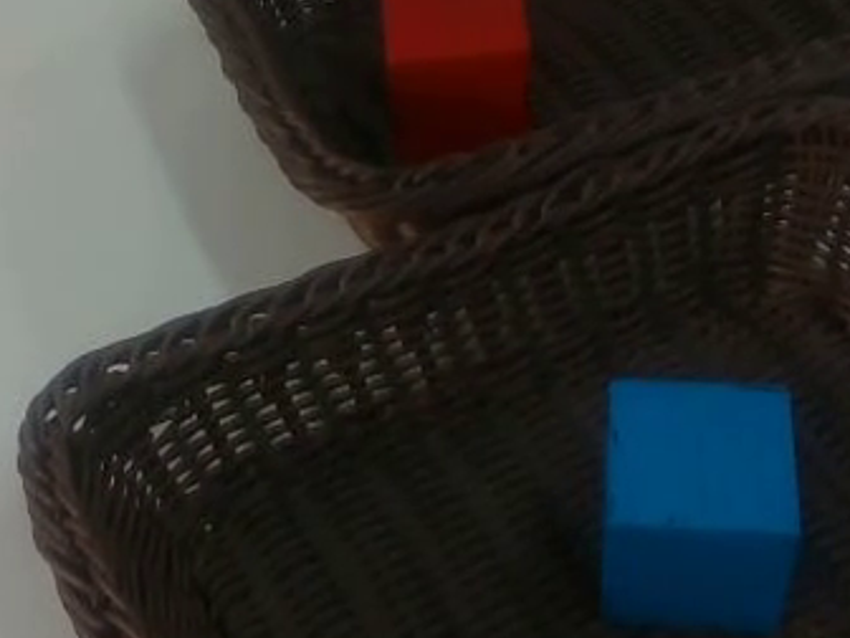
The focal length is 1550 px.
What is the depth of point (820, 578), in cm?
44.7
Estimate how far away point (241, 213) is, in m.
0.575
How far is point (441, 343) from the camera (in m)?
0.485
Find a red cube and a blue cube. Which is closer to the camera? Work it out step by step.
Red cube: pixel (456, 41), depth ≈ 52.7 cm
Blue cube: pixel (699, 535), depth ≈ 40.3 cm
Comparison: 40.3 < 52.7
Answer: blue cube
